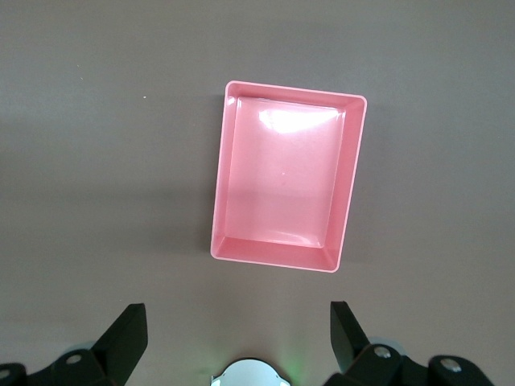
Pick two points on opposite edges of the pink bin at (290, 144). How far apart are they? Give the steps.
Physical size ≈ 32.4 cm
Edge pixels: (276, 265), (297, 88)
Size in the image = √((297 - 276)² + (265 - 88)²) = 178 px
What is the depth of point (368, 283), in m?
0.686
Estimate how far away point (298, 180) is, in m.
0.650
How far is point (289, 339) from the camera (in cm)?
72.0
